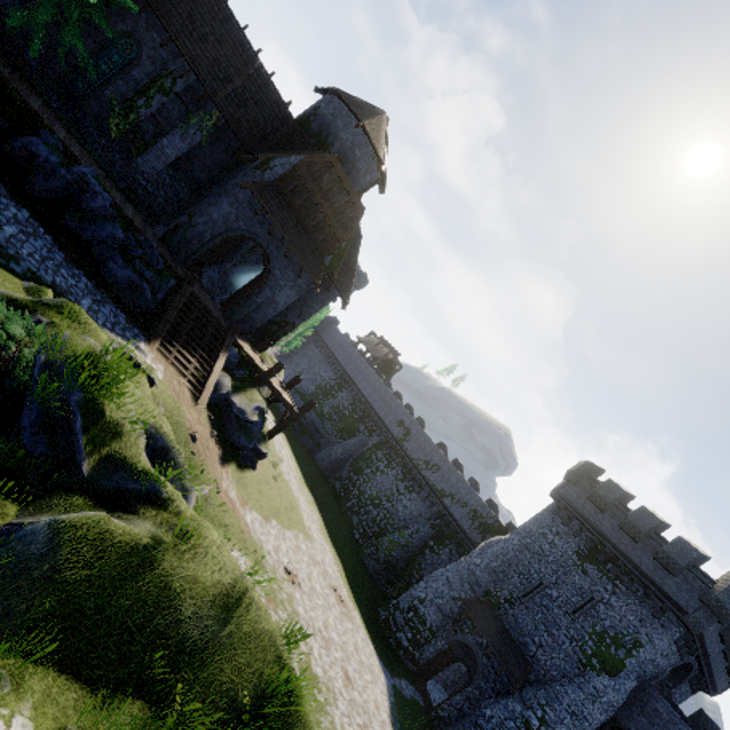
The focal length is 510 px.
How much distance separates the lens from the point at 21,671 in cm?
508

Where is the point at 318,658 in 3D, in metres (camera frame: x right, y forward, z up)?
(-1.81, 18.98, -11.29)

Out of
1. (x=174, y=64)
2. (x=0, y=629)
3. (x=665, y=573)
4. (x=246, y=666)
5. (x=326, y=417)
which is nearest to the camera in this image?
(x=0, y=629)

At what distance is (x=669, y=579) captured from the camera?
2660 centimetres

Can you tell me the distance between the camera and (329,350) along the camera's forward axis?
217 feet

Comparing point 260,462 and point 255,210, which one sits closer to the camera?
point 255,210

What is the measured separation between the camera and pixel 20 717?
15.3 feet

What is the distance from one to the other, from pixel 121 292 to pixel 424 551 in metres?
29.4

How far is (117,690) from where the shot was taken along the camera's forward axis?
19.0ft

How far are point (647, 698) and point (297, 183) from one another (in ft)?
104

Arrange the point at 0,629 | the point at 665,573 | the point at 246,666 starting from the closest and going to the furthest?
the point at 0,629, the point at 246,666, the point at 665,573

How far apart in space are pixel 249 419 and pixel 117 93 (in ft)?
51.7

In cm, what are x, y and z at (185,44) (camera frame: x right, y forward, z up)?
(-801, 2344, 1413)

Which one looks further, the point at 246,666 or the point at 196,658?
the point at 246,666

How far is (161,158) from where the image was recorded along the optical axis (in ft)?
81.9

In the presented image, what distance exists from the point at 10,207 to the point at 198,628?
1519cm

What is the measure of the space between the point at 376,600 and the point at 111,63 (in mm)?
33559

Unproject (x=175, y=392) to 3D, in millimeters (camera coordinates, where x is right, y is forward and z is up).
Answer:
(-7099, 18933, -1053)

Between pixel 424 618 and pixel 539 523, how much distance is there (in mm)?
9492

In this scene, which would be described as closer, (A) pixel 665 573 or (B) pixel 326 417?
(A) pixel 665 573

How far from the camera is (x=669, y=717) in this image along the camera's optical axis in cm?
2510

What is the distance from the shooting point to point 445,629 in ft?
101

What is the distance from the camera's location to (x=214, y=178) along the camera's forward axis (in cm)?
2637
